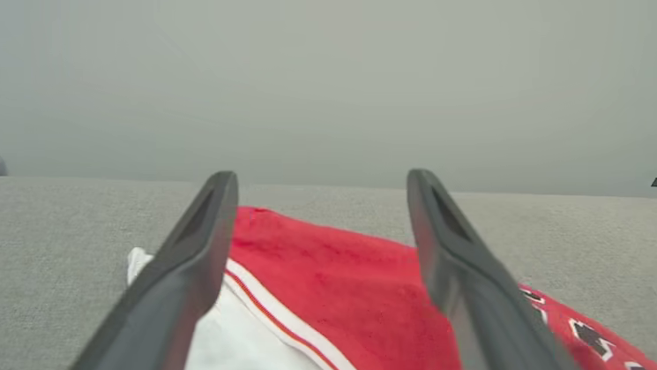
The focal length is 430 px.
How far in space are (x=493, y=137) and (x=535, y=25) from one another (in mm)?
180

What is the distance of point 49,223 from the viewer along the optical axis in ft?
1.084

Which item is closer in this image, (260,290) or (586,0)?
(260,290)

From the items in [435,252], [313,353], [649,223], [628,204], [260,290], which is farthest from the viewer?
[628,204]

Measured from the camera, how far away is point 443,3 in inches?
22.54

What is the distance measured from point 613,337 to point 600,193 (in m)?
0.655

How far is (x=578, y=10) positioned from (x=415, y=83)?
24.9 cm

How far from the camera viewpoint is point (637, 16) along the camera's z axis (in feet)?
2.052

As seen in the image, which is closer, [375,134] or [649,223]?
[649,223]

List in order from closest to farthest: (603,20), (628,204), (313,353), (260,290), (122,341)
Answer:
(122,341) < (313,353) < (260,290) < (628,204) < (603,20)

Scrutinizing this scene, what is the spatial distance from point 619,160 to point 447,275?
848 millimetres

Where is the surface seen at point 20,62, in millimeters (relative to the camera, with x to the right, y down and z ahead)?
(-410, -163, 535)

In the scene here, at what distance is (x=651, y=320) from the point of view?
35.1cm

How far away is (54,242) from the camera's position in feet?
1.026

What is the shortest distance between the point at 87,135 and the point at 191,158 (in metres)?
0.152

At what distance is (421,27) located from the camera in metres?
0.588

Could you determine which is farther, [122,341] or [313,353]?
[313,353]

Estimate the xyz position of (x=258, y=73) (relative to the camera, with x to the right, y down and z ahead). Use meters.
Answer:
(-0.098, -0.157, 0.590)

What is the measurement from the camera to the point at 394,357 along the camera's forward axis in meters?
0.229

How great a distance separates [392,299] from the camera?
0.244m

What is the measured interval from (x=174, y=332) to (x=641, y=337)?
377 mm

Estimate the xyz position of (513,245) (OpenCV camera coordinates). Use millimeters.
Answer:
(169, 54, 407)

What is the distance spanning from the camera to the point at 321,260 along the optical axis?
0.275 m
